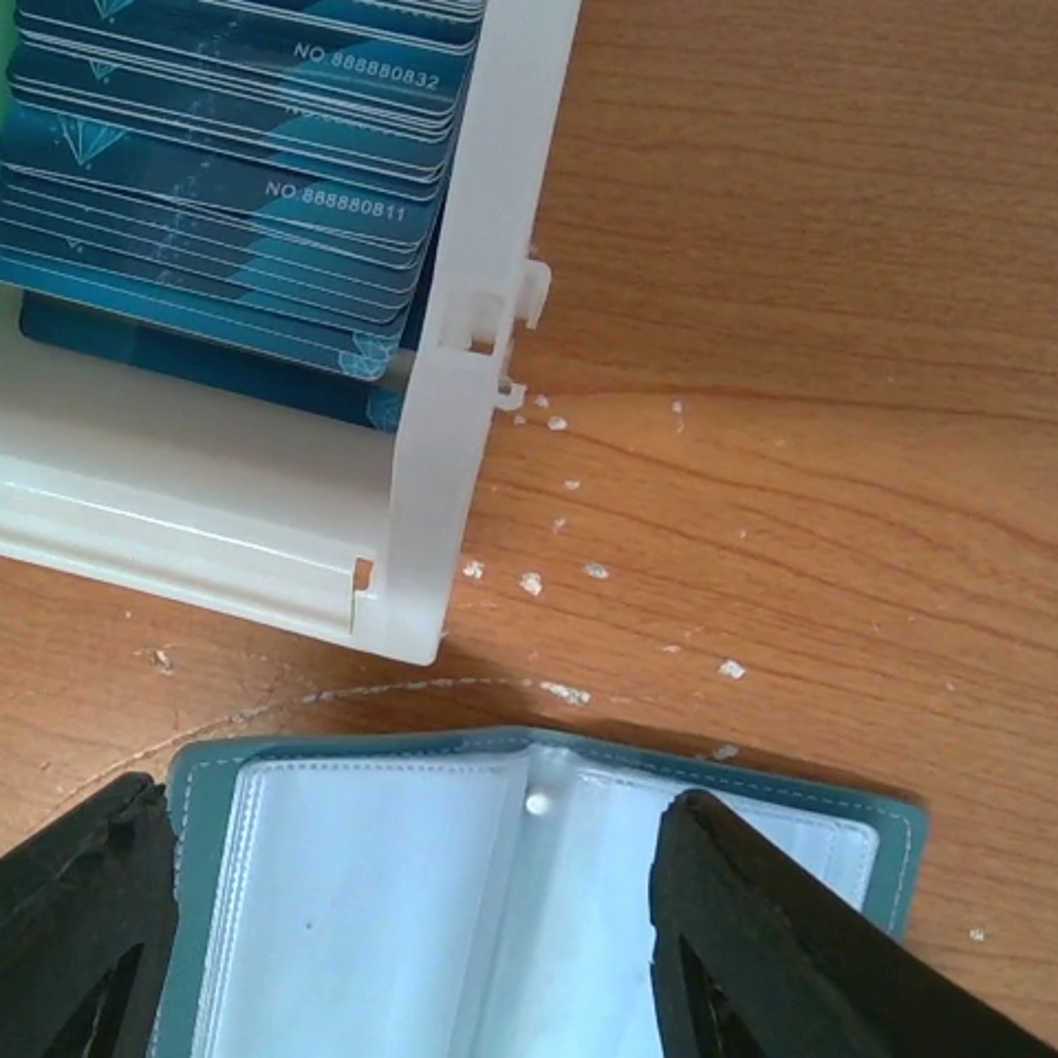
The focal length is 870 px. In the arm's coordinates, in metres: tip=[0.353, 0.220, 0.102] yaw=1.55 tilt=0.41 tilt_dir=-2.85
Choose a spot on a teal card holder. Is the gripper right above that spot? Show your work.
Teal card holder: pixel (452, 902)
Spot straight below the gripper: (481, 635)
Offset right in the image ≈ -0.005 m
Offset up in the image ≈ -0.051 m
Image right, in the arm's axes = (cos(yaw), sin(yaw)) = (cos(1.55), sin(1.55)) = (0.021, 1.000)
Image up, in the arm's axes = (-sin(yaw), cos(yaw)) = (-1.000, 0.021)
Move = offset right * image right + offset up * image up = -0.005 * (0.021, 1.000) + (-0.051) * (-1.000, 0.021) = (0.051, -0.006) m
Goal = tip + move = (0.353, 0.220) + (0.051, -0.006) = (0.404, 0.214) m
Length of the move = sqrt(0.051^2 + (-0.006)^2) = 0.051 m
Lined up (within 0.02 m)? 0.051 >= 0.02, so no
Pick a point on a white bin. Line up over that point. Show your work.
White bin: pixel (452, 439)
Spot straight below the gripper: (481, 635)
Offset right in the image ≈ 0.002 m
Offset up in the image ≈ 0.042 m
Image right, in the arm's axes = (cos(yaw), sin(yaw)) = (cos(1.55), sin(1.55)) = (0.021, 1.000)
Image up, in the arm's axes = (-sin(yaw), cos(yaw)) = (-1.000, 0.021)
Move = offset right * image right + offset up * image up = 0.002 * (0.021, 1.000) + 0.042 * (-1.000, 0.021) = (-0.042, 0.003) m
Goal = tip + move = (0.353, 0.220) + (-0.042, 0.003) = (0.311, 0.223) m
Length of the move = sqrt((-0.042)^2 + 0.003^2) = 0.042 m
Already lined up (within 0.02 m)? 0.042 >= 0.02, so no
